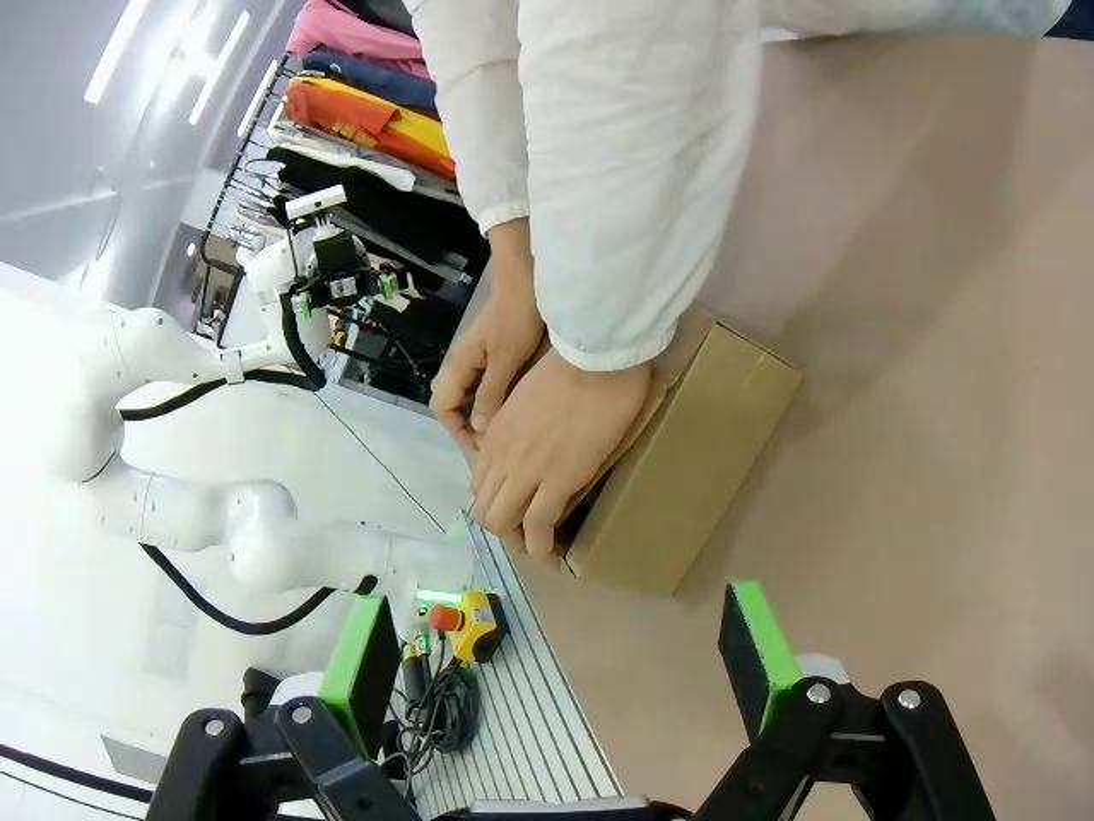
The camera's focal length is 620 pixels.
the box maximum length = 7in
